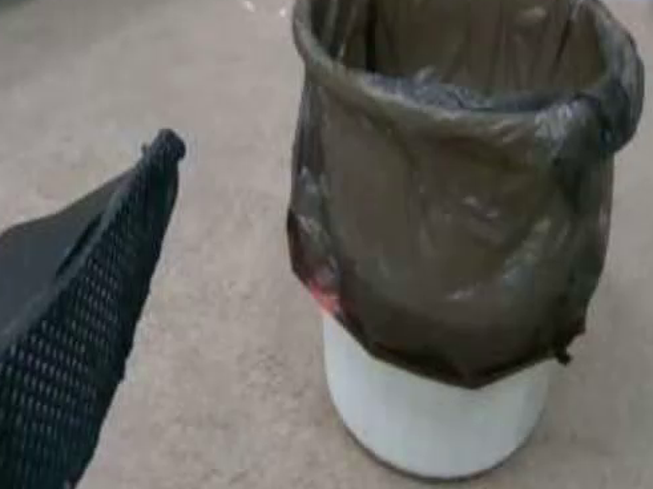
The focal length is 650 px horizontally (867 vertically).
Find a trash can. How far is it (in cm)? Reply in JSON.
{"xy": [414, 237], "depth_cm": 40.9}
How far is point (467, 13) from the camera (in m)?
0.58
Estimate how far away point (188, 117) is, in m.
0.87
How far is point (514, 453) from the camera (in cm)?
49.9
